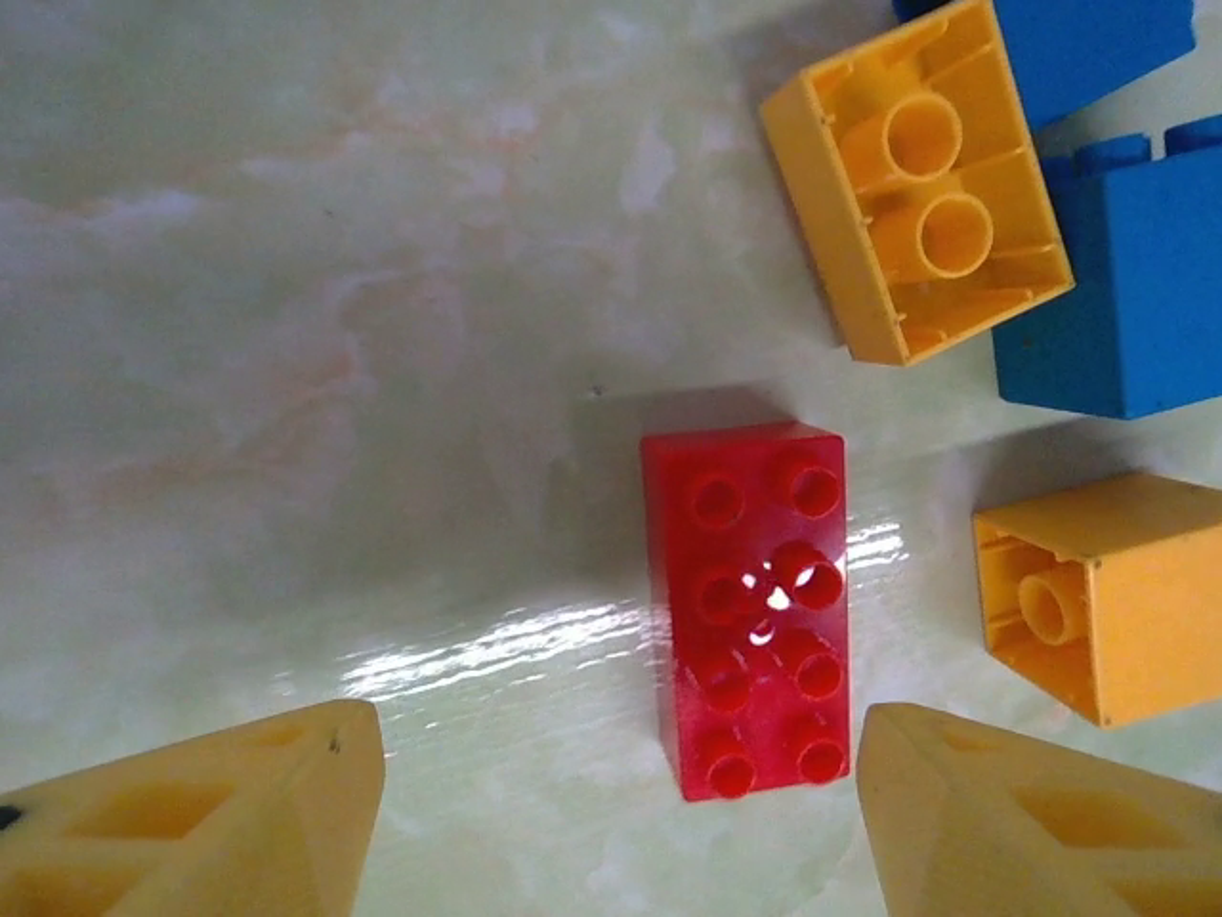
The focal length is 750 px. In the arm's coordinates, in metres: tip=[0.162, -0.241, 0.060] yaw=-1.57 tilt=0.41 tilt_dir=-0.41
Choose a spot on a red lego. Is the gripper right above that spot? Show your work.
Red lego: at (745, 505)
Spot straight below the gripper: (577, 581)
Offset right in the image ≈ 0.025 m
Offset up in the image ≈ 0.019 m
Image right, in the arm's axes = (cos(yaw), sin(yaw)) = (cos(-1.57), sin(-1.57)) = (0.001, -1.000)
Image up, in the arm's axes = (-sin(yaw), cos(yaw)) = (1.000, 0.001)
Move = offset right * image right + offset up * image up = 0.025 * (0.001, -1.000) + 0.019 * (1.000, 0.001) = (0.019, -0.025) m
New position = tip + move = (0.162, -0.241) + (0.019, -0.025) = (0.181, -0.266) m
Distance to move = sqrt(0.019^2 + (-0.025)^2) = 0.031 m
Lined up (within 0.02 m)? 0.031 >= 0.02, so no
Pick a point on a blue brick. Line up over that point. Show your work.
Blue brick: at (1127, 344)
Spot straight below the gripper: (577, 581)
Offset right in the image ≈ 0.084 m
Offset up in the image ≈ 0.045 m
Image right, in the arm's axes = (cos(yaw), sin(yaw)) = (cos(-1.57), sin(-1.57)) = (0.001, -1.000)
Image up, in the arm's axes = (-sin(yaw), cos(yaw)) = (1.000, 0.001)
Move = offset right * image right + offset up * image up = 0.084 * (0.001, -1.000) + 0.045 * (1.000, 0.001) = (0.045, -0.084) m
New position = tip + move = (0.162, -0.241) + (0.045, -0.084) = (0.207, -0.325) m
Distance to move = sqrt(0.045^2 + (-0.084)^2) = 0.095 m
Already lined up (within 0.02 m)? 0.095 >= 0.02, so no
